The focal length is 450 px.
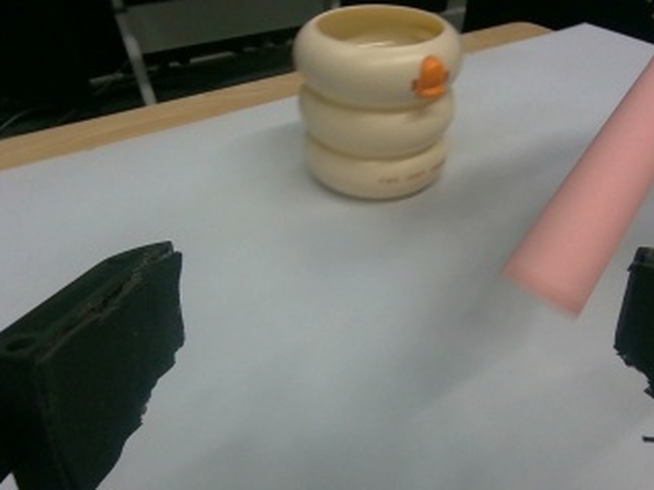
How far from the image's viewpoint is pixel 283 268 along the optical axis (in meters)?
0.258

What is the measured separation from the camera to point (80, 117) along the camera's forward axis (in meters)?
1.731

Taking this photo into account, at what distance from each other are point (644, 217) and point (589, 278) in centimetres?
19.0

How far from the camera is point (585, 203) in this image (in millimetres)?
140

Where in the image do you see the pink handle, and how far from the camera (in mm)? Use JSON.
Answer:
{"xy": [618, 174], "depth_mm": 141}

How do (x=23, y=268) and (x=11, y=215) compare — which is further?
(x=11, y=215)

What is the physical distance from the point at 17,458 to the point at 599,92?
0.490 m

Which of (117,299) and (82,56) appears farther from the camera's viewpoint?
(82,56)

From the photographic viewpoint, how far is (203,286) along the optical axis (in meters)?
0.251

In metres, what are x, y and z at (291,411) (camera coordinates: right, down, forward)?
(-0.015, 0.073, 0.195)

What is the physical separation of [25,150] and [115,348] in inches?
16.61

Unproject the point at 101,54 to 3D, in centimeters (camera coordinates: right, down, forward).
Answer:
(-73.9, -62.9, 150.6)

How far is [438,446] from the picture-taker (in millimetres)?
179

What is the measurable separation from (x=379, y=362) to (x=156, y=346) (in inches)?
5.73

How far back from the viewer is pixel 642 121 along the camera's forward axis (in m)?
0.148

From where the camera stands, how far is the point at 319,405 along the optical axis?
0.196 meters

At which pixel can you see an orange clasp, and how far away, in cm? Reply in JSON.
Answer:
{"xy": [428, 72], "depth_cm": 23.6}

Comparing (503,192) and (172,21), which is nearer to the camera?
(503,192)

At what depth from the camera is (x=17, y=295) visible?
0.253 m
